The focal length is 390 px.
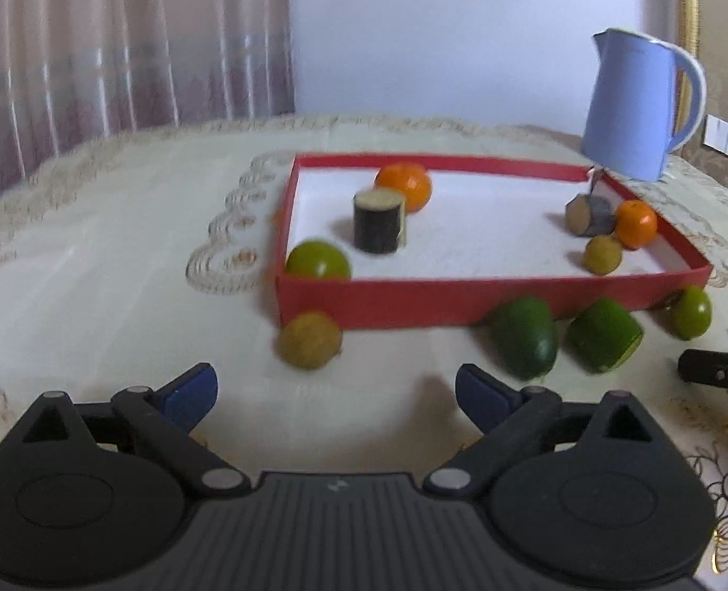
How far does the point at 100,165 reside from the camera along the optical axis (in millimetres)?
429

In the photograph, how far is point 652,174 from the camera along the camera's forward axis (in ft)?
1.56

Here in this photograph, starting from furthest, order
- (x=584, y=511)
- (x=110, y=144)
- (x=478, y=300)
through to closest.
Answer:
(x=110, y=144) → (x=478, y=300) → (x=584, y=511)

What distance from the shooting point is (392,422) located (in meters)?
0.16

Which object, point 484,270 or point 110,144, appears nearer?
point 484,270

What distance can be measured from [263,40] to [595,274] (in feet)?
4.17

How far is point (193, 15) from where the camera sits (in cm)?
75.8

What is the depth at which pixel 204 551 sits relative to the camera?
43mm

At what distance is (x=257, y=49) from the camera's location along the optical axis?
1.07 metres

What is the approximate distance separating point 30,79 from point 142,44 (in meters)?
0.31

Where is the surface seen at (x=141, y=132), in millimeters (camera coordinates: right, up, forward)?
(-391, 286, 564)

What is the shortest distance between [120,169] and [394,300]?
42.7 centimetres

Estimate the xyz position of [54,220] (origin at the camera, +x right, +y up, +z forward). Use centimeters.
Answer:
(-31.2, 7.2, 29.8)

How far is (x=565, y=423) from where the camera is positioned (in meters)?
0.09

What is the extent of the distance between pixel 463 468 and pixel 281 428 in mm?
103

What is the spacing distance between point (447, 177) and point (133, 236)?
0.28 meters

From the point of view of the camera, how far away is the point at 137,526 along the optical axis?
0.144 feet

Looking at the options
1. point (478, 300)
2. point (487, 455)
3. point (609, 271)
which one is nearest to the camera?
point (487, 455)

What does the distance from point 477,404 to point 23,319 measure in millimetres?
271

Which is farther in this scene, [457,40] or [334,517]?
[457,40]

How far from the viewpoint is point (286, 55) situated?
1152mm

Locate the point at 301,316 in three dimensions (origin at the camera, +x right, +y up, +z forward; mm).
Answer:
(-28, -9, 177)

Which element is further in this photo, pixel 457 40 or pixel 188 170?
pixel 457 40
